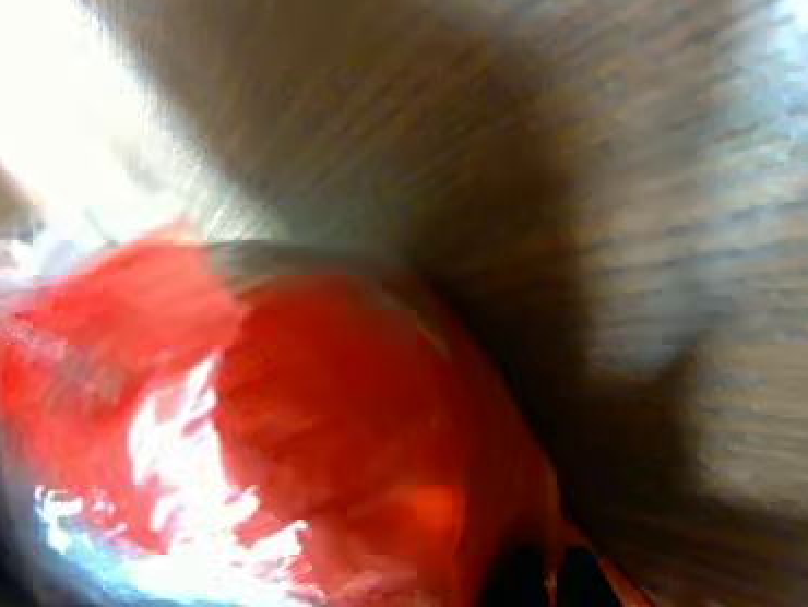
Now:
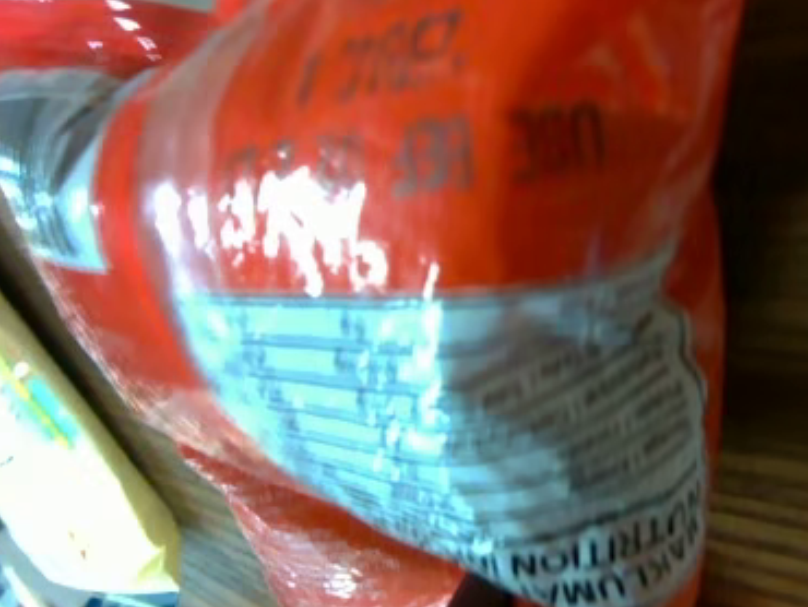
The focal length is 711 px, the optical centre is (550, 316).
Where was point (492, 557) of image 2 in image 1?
moved
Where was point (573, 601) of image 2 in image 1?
moved
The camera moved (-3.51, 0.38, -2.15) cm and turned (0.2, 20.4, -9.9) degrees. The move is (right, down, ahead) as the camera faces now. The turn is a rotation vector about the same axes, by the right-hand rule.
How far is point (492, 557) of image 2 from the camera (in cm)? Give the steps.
Same point in image 1: it moved, so can't triangulate
Depth by eye ≈ 5.8 cm
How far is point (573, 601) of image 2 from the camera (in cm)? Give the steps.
Same point in image 1: it moved, so can't triangulate
Depth by eye ≈ 6.1 cm
